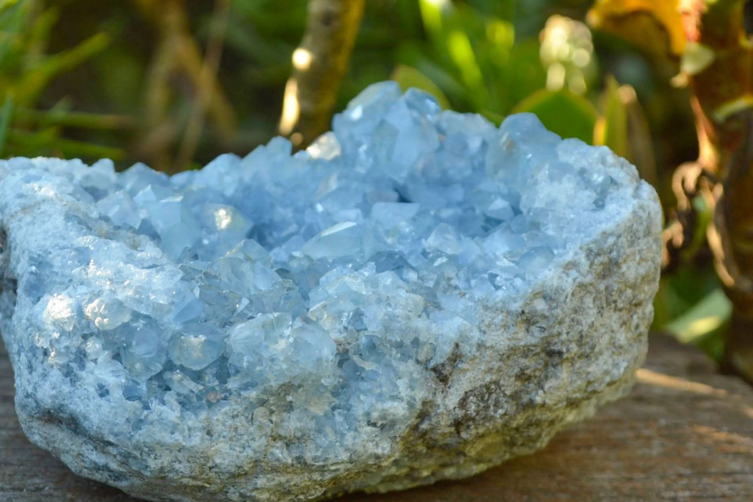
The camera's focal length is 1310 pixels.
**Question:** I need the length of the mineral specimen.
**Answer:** 16.5 cm.

